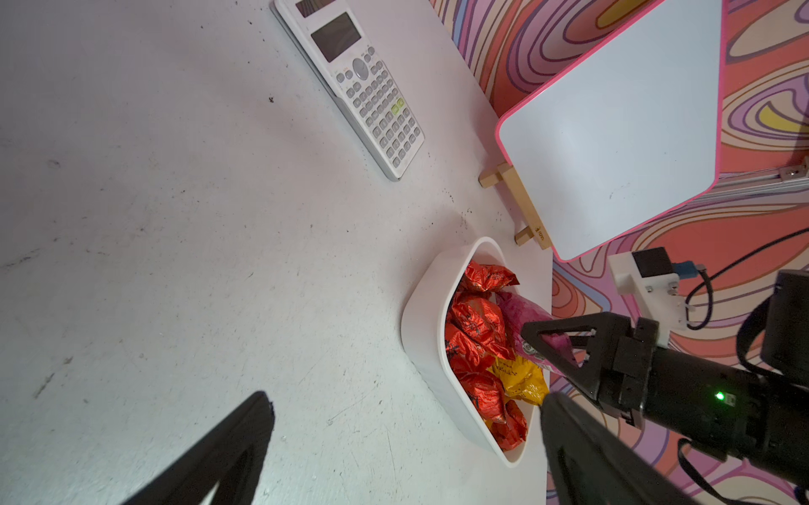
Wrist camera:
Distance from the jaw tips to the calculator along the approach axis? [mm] 245 millimeters ahead.
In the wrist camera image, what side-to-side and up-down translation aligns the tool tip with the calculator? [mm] I'd say 40 millimeters to the left and 94 millimeters up.
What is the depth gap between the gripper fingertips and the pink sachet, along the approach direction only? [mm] 188 millimeters or so.
